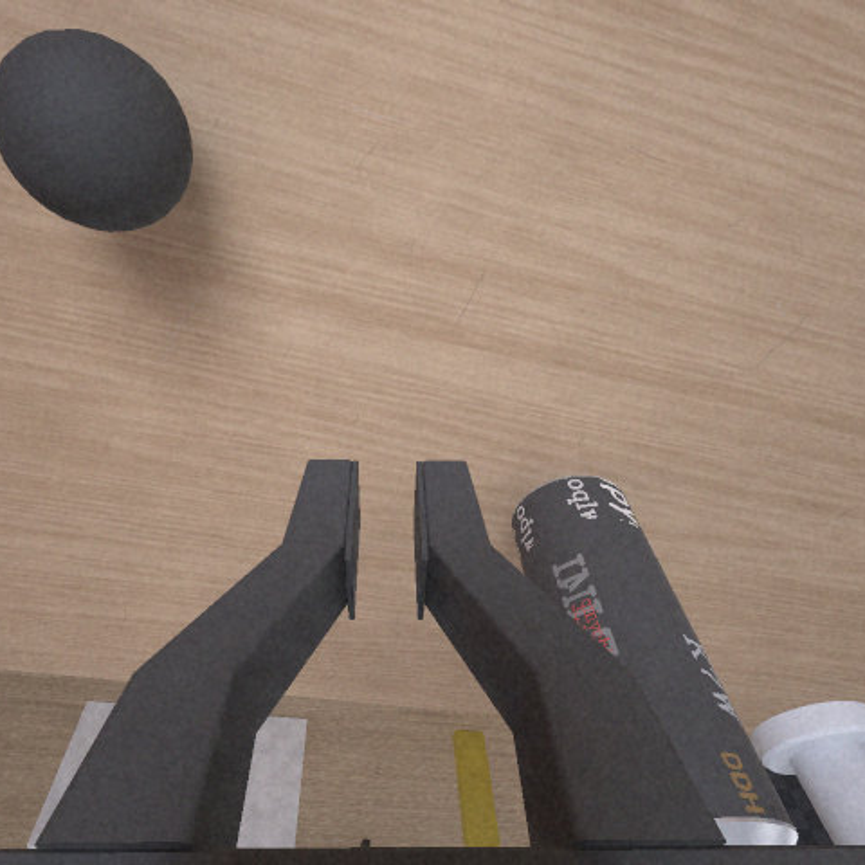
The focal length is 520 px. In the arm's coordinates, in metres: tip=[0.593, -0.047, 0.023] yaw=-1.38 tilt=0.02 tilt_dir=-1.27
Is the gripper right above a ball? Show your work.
Ball: at (91, 130)
Going straight down, the gripper lands at: (383, 323)
Gap right in the picture ≈ -0.063 m
Gap up in the picture ≈ 0.065 m
Picture right, in the arm's axes = (cos(yaw), sin(yaw)) = (cos(-1.38), sin(-1.38)) = (0.190, -0.982)
Picture up, in the arm's axes = (-sin(yaw), cos(yaw)) = (0.982, 0.190)
Move = gap right × picture right + gap up × picture up = -0.063 × (0.190, -0.982) + 0.065 × (0.982, 0.190) = (0.052, 0.074) m
New position = tip + move = (0.593, -0.047) + (0.052, 0.074) = (0.645, 0.027) m
Length of the move = √(0.052² + 0.074²) = 0.090 m
Lined up (within 0.02 m)? 0.090 ≥ 0.02, so no
